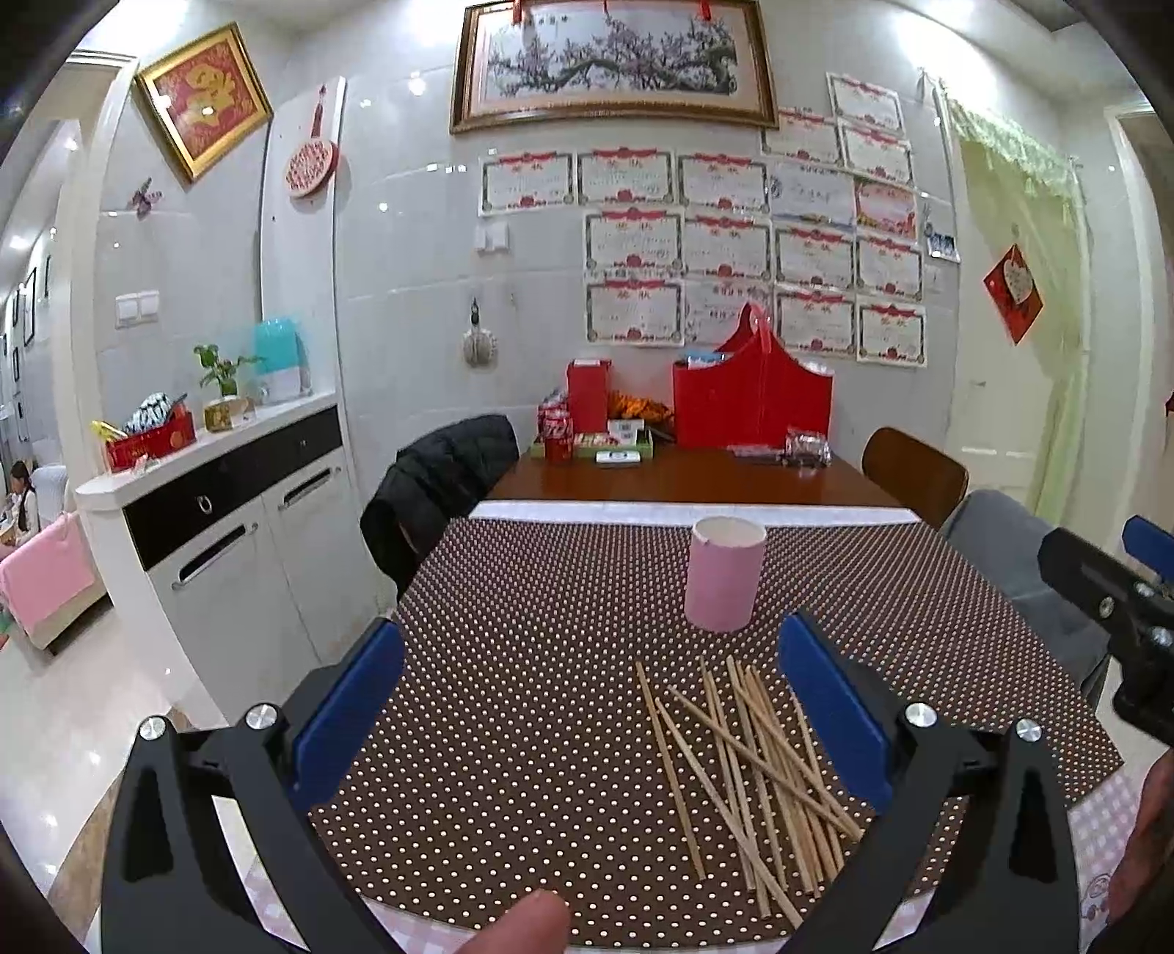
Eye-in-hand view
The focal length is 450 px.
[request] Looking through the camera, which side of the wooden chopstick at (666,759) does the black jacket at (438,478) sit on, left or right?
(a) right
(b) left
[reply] (b) left
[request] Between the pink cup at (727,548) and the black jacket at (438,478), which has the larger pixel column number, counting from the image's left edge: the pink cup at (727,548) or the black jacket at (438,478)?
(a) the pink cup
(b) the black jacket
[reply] (a) the pink cup
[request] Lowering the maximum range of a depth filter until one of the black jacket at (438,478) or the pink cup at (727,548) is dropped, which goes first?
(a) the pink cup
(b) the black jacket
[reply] (b) the black jacket
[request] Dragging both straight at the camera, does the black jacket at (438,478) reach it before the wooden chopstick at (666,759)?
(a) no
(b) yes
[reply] (a) no
